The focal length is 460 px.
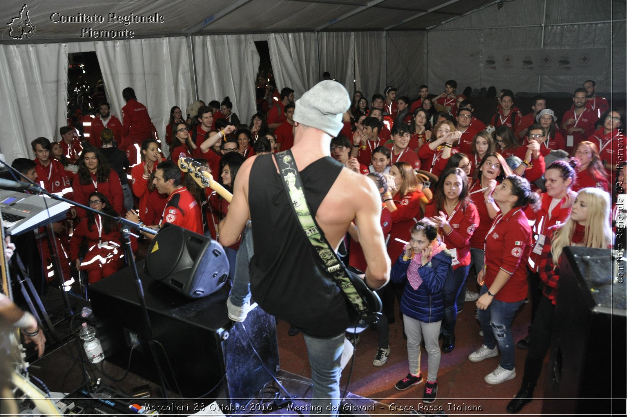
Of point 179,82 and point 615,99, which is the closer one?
point 179,82

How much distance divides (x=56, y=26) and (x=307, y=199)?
5158 mm

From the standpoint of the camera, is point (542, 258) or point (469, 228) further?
point (469, 228)

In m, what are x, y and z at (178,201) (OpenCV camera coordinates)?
(-1.04, -0.06, 3.53)

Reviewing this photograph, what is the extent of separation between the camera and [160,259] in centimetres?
265

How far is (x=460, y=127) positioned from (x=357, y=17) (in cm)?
474

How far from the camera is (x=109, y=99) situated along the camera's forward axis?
269 inches

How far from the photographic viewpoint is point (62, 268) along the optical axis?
453cm

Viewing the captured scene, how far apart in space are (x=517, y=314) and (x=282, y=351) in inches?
82.0

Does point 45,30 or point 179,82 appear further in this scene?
point 179,82

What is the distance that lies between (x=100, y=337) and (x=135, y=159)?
3.71m

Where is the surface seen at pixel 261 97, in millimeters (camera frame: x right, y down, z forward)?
(-1446, -3077, 12766)

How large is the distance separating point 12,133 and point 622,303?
6.33 meters

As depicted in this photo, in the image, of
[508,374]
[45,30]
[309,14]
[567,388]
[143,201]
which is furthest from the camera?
[309,14]

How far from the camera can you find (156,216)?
14.4 ft

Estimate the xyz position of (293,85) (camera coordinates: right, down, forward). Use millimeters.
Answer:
(-407, -2531, 9430)

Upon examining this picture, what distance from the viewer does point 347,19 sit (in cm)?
941

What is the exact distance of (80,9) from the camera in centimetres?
502

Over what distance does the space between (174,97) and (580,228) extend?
253 inches

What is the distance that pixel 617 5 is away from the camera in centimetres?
891

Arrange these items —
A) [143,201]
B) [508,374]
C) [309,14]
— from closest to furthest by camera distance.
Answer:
[508,374]
[143,201]
[309,14]

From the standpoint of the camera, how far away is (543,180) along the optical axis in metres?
4.79

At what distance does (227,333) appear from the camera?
246 centimetres
